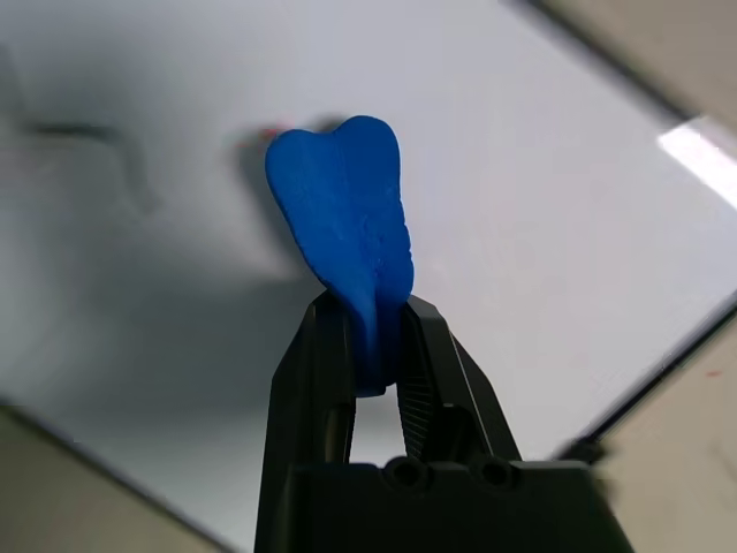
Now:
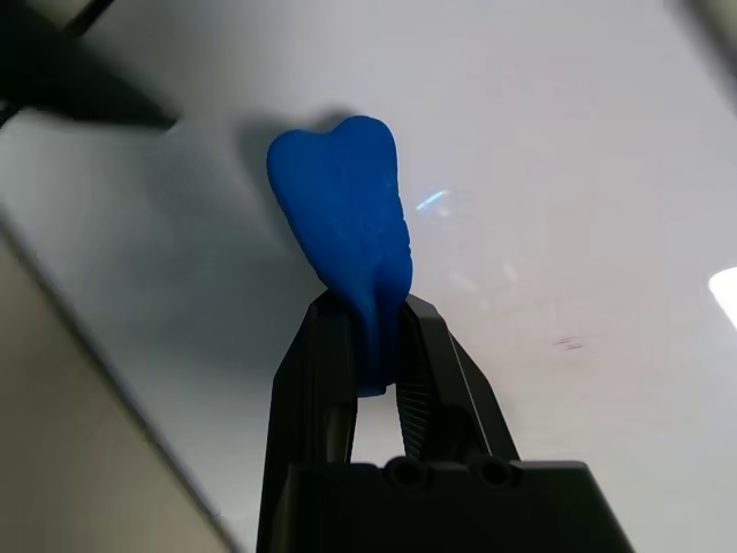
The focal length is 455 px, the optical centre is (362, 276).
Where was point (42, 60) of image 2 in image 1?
out of view
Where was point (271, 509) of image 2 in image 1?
on the gripper
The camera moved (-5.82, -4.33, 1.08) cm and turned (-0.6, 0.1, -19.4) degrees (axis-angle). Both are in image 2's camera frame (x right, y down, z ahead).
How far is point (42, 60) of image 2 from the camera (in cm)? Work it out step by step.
In image 1: out of view, so can't triangulate
Estimated depth ≈ 9.2 cm
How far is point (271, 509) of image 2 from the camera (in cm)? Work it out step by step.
In image 1: it moves with the camera, so can't triangulate
Estimated depth ≈ 6.7 cm
